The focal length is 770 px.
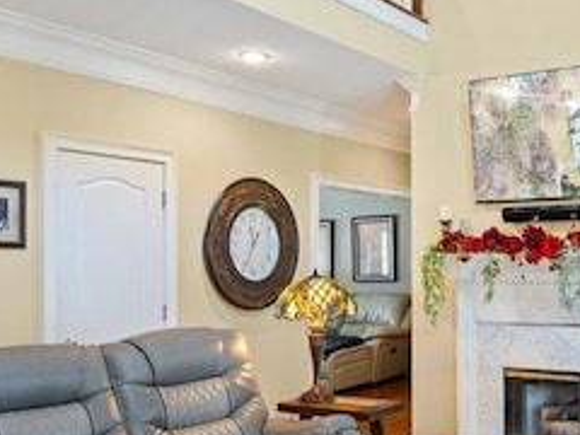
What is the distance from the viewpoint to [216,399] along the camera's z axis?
3665 mm

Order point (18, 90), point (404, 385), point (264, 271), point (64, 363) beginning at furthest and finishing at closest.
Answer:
point (404, 385) → point (264, 271) → point (18, 90) → point (64, 363)

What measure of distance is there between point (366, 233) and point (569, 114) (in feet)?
17.4

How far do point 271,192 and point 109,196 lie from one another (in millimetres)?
1409

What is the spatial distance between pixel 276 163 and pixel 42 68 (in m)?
1.98

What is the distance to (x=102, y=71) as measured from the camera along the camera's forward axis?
4.94 meters

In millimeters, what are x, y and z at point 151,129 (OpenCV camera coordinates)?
(-874, -573, 5258)

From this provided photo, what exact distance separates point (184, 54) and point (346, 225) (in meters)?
5.24

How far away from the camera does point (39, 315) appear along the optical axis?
464 cm

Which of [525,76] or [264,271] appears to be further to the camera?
[264,271]

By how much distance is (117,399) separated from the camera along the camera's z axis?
132 inches

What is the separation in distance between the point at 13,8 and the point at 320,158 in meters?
2.84

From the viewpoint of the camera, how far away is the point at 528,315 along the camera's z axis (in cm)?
475

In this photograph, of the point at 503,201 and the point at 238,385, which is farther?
the point at 503,201

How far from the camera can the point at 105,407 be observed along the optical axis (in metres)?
3.26

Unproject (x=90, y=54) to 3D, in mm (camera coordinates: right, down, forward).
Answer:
(-1149, -967, 4856)

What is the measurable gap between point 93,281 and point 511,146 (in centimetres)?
278

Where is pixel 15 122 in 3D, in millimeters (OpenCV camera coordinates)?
(-1472, -520, 4553)

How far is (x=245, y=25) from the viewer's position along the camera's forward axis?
14.2ft

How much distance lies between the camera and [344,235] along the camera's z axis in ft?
32.9

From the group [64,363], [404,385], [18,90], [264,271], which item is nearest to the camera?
[64,363]

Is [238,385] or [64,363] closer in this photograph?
[64,363]

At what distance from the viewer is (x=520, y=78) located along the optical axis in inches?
193
